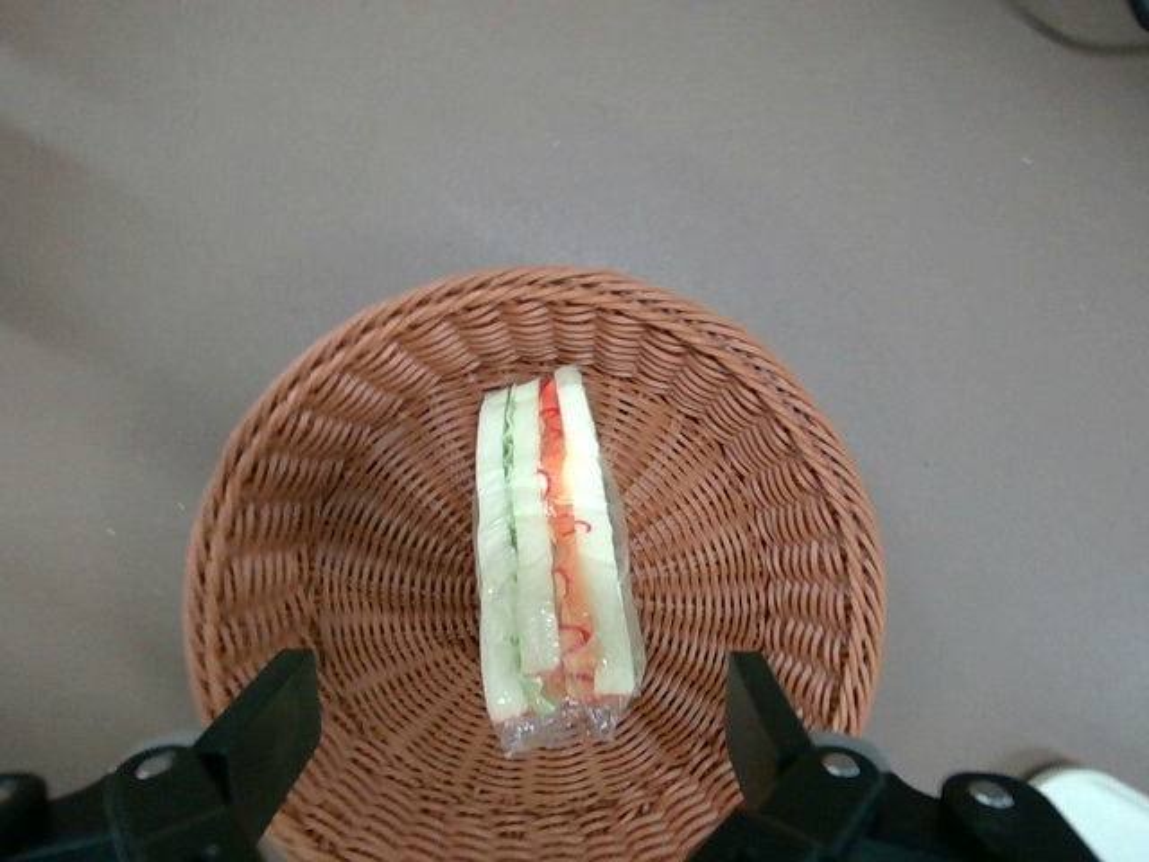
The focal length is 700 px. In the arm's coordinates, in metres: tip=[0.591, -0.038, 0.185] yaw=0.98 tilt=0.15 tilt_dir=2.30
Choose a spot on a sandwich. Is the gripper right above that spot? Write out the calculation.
Sandwich: pixel (548, 568)
Where the gripper would land: (534, 593)
Error right in the image ~ 0.004 m
Error up in the image ~ 0.006 m
Image right, in the arm's axes = (cos(yaw), sin(yaw)) = (cos(0.98), sin(0.98)) = (0.557, 0.830)
Image up, in the arm's axes = (-sin(yaw), cos(yaw)) = (-0.830, 0.557)
Move = error right * image right + error up * image up = 0.004 * (0.557, 0.830) + 0.006 * (-0.830, 0.557) = (-0.003, 0.007) m
Goal = tip + move = (0.591, -0.038) + (-0.003, 0.007) = (0.588, -0.031) m
Distance to move = sqrt((-0.003)**2 + 0.007**2) = 0.008 m
Lined up (within 0.02 m)? 0.008 < 0.02, so yes
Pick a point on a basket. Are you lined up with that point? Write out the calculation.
Basket: pixel (342, 467)
Where the gripper would land: (534, 593)
Error right in the image ~ -0.092 m
Error up in the image ~ 0.036 m
Image right, in the arm's axes = (cos(yaw), sin(yaw)) = (cos(0.98), sin(0.98)) = (0.557, 0.830)
Image up, in the arm's axes = (-sin(yaw), cos(yaw)) = (-0.830, 0.557)
Move = error right * image right + error up * image up = -0.092 * (0.557, 0.830) + 0.036 * (-0.830, 0.557) = (-0.081, -0.056) m
Goal = tip + move = (0.591, -0.038) + (-0.081, -0.056) = (0.510, -0.094) m
Distance to move = sqrt((-0.081)**2 + (-0.056)**2) = 0.098 m
Lined up (within 0.02 m)? 0.098 >= 0.02, so no
